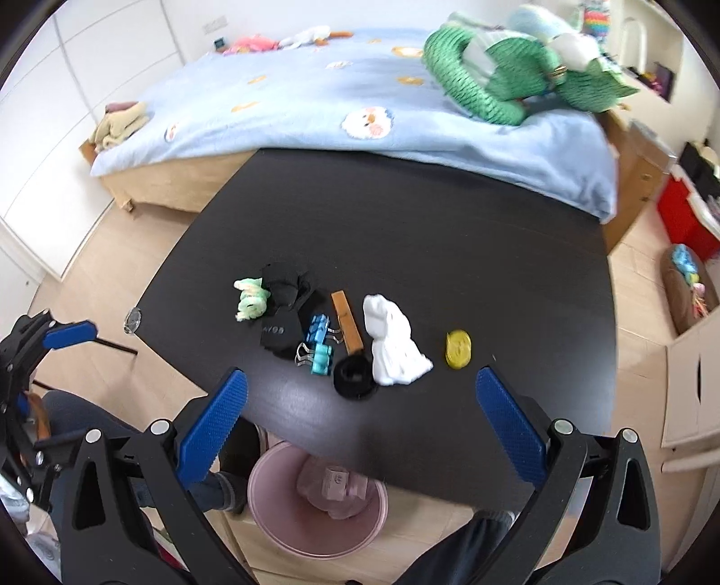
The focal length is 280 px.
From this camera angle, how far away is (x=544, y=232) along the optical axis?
28.5cm

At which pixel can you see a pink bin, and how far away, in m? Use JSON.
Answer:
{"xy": [314, 500], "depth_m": 0.442}

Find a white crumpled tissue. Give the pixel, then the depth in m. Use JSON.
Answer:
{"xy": [391, 344], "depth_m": 0.207}

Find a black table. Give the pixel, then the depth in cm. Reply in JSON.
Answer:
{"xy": [405, 216], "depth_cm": 31.6}

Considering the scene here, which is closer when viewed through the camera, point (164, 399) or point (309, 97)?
point (309, 97)

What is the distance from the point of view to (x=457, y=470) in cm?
18.0

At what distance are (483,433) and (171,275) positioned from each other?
0.41 meters

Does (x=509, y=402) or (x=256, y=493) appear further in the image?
(x=256, y=493)

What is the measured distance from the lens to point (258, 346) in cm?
25.4

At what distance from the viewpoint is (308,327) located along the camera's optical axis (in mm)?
258

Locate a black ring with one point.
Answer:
[353, 378]

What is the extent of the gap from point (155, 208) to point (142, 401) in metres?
0.98

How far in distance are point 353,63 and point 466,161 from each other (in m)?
0.63

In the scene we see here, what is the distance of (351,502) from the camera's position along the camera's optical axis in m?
0.44

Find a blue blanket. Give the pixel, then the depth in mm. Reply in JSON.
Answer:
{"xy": [360, 104], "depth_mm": 403}

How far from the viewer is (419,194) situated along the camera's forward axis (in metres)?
0.33

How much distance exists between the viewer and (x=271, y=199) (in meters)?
0.36

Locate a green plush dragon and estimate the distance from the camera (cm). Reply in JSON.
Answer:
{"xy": [503, 76], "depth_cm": 29.1}

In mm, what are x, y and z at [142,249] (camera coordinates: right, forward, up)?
(-967, 947, 187)

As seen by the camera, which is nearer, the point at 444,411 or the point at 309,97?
the point at 444,411

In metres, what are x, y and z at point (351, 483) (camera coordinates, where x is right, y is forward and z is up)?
(-0.017, 0.452, -0.378)

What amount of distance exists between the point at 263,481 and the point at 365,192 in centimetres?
46.4

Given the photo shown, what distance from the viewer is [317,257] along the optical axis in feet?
0.98
